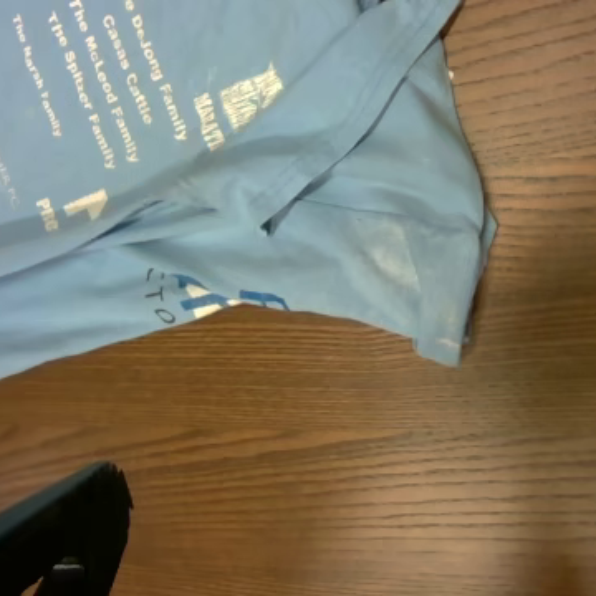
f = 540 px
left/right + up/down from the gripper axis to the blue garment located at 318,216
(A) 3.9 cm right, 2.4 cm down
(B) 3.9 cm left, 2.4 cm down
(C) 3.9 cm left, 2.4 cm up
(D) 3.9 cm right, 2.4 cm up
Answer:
B
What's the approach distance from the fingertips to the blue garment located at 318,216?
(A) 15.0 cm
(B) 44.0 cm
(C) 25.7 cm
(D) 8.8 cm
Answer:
C
